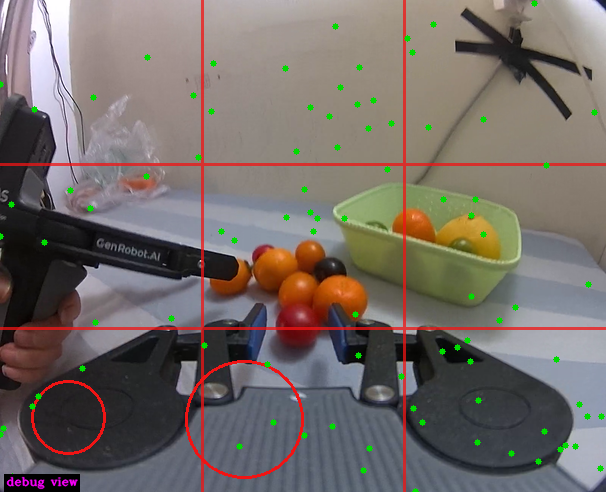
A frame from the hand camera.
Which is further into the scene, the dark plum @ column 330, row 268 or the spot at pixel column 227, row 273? the dark plum @ column 330, row 268
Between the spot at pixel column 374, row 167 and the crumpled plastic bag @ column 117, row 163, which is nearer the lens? the spot at pixel column 374, row 167
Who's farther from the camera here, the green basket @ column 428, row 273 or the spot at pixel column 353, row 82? the spot at pixel column 353, row 82
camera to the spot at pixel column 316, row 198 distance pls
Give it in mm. 445mm
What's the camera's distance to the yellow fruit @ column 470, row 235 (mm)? 194mm
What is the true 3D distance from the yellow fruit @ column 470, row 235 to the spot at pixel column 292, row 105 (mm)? 314mm
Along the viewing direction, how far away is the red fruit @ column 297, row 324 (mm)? 172mm
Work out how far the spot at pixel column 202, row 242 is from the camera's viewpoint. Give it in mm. 325mm
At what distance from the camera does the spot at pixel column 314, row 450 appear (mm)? 41mm
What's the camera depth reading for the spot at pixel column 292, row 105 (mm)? 387mm
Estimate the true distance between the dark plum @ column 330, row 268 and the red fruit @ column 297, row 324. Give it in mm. 70mm
